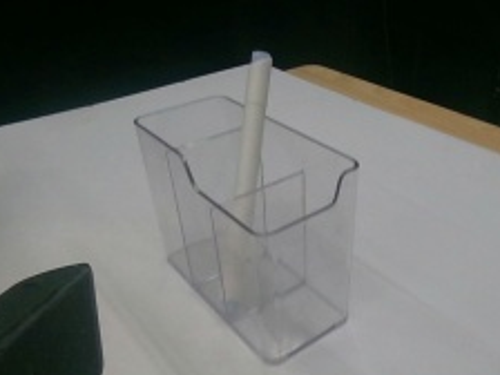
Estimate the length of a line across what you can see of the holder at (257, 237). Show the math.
Physical size: about 16.1 cm
Edges: (172, 106), (347, 312)
Size in pixels = sqrt((347 - 172)^2 + (312 - 106)^2) = 270 px
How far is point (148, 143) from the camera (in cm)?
27.5
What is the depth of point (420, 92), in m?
1.693
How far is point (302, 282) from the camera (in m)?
0.241
